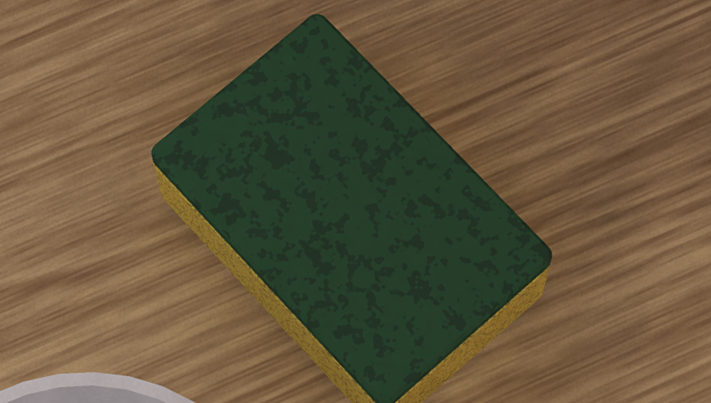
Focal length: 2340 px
Input: Estimate the distance from the camera to the sponge at (350, 218).
Output: 23.5 inches
Input: Tell me the distance between the camera and the point at (385, 182).
Output: 23.6 inches
Input: In the actual world, the sponge at (350, 218) is how far from the point at (215, 123)?
Output: 1.7 inches
Input: How much distance separates the camera from the point at (215, 123)?
Output: 23.8 inches
Input: Which is at less depth: the point at (23, 400) or the point at (634, 185)?
Output: the point at (23, 400)
Input: What's the depth of the point at (260, 89) in this frame?
Output: 24.0 inches
Input: distance camera the point at (506, 239)
Output: 23.4 inches
